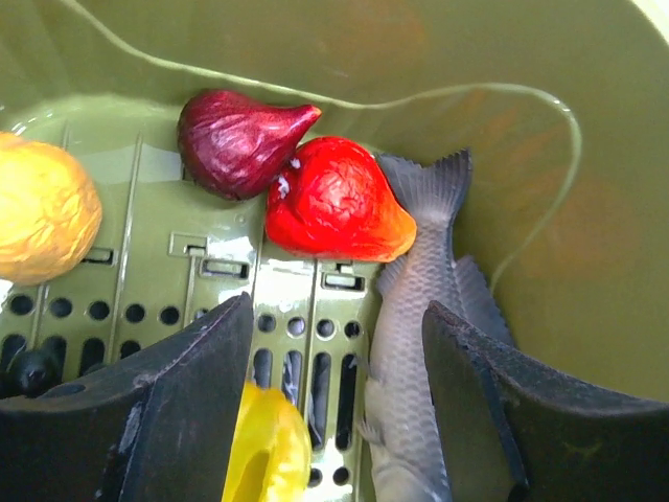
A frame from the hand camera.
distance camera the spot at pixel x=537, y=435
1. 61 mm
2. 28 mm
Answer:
1.
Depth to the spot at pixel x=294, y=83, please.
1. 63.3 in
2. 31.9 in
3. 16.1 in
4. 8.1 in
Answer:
4.
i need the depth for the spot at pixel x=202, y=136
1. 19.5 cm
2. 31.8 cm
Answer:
1.
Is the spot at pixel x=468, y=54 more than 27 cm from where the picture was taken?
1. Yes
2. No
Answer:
2.
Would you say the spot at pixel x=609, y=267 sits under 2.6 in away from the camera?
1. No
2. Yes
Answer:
1.
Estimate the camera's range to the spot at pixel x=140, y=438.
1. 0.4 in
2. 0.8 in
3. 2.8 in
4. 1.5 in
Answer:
3.
